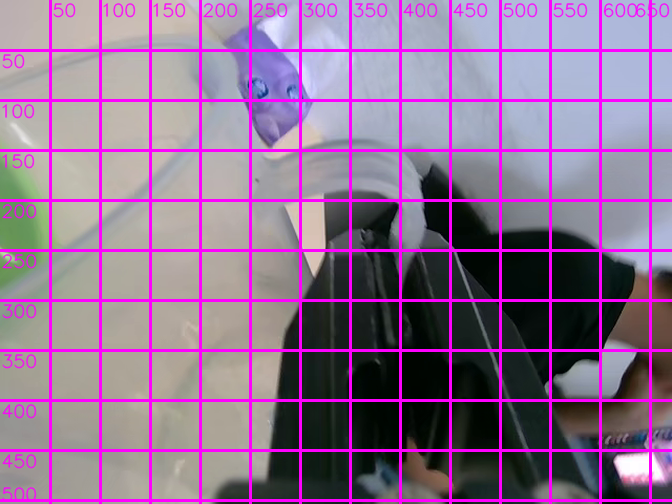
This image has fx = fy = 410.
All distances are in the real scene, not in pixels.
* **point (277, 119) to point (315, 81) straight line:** 11.3 cm
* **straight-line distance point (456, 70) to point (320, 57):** 19.8 cm
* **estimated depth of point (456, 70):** 59.6 cm
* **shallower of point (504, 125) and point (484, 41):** point (484, 41)
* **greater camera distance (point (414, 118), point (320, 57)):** point (414, 118)
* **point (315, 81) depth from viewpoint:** 59.9 cm
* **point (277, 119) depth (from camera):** 53.0 cm
